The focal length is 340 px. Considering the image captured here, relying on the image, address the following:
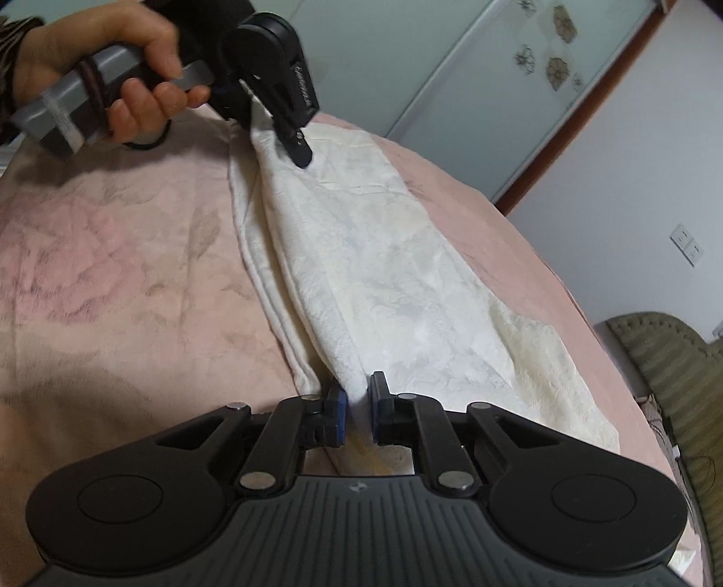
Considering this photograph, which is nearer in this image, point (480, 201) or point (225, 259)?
point (225, 259)

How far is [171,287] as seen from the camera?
157mm

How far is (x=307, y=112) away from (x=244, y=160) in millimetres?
82

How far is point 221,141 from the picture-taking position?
0.264 metres

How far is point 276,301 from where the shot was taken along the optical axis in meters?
0.184

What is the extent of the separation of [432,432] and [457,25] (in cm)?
115.1

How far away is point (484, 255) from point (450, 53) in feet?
2.670

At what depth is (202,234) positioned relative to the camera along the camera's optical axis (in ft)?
0.626

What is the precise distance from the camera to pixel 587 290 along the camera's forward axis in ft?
4.407

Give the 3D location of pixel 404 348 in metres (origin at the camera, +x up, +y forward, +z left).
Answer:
(-0.022, 0.176, -0.022)

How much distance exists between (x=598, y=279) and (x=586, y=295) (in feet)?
0.332

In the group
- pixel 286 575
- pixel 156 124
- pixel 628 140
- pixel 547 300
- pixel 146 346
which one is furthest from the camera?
pixel 628 140

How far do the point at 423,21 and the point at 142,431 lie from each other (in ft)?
3.560

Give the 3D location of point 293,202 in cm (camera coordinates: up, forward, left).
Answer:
(6.6, 20.3, 4.3)

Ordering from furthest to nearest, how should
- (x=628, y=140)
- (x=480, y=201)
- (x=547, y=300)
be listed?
(x=628, y=140), (x=480, y=201), (x=547, y=300)

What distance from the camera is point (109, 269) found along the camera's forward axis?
13.7 centimetres

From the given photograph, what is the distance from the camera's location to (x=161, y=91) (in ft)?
0.516

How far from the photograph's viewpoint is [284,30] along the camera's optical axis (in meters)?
0.145

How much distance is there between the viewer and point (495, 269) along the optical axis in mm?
471

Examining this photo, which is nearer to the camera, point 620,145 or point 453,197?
point 453,197

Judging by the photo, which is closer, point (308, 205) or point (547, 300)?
point (308, 205)

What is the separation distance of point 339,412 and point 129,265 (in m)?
0.134

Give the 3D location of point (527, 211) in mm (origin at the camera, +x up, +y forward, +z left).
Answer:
(501, 1581, -879)
